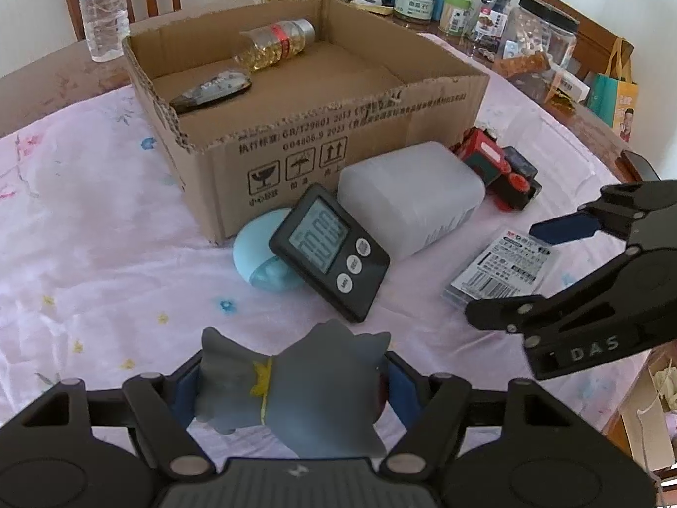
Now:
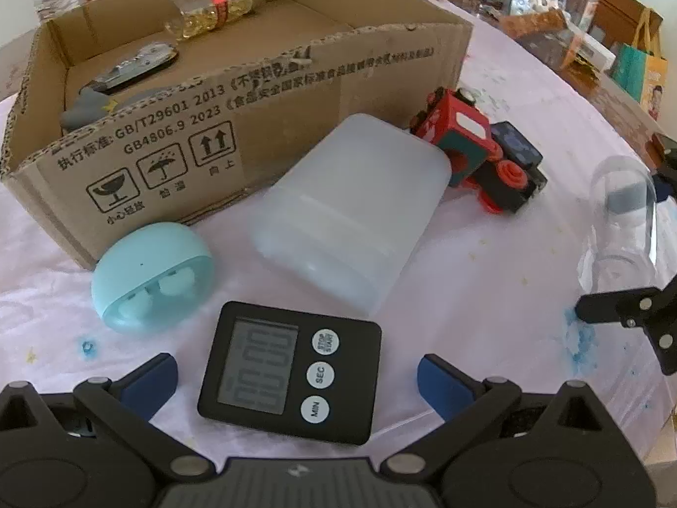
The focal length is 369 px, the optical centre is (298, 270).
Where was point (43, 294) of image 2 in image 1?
[170, 266]
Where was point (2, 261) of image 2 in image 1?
[114, 240]
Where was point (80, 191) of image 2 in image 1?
[243, 174]
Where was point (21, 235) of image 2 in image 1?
[130, 219]
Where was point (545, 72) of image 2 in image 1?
[532, 106]
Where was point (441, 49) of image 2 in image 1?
[470, 94]
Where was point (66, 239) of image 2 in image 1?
[215, 214]
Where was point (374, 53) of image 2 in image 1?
[432, 97]
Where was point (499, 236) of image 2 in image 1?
[512, 226]
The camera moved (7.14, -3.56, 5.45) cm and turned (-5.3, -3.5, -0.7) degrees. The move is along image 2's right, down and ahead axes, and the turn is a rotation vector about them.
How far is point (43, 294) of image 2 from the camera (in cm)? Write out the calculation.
Match in image 1: (170, 266)
Lens distortion: too large to triangulate
Depth ≈ 16.1 cm
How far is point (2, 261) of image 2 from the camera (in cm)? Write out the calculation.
Match in image 1: (114, 240)
Lens distortion: too large to triangulate
Depth ≈ 16.8 cm
